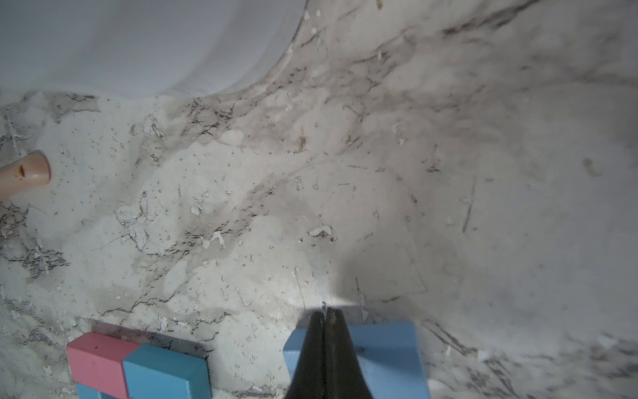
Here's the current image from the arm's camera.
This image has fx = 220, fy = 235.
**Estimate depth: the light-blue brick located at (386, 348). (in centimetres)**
9.1 cm

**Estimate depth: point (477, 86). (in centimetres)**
8.0 cm

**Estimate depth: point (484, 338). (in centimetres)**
9.1 cm

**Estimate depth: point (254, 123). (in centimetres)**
10.9 cm

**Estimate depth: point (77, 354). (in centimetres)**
16.0 cm

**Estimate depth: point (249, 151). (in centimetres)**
11.2 cm

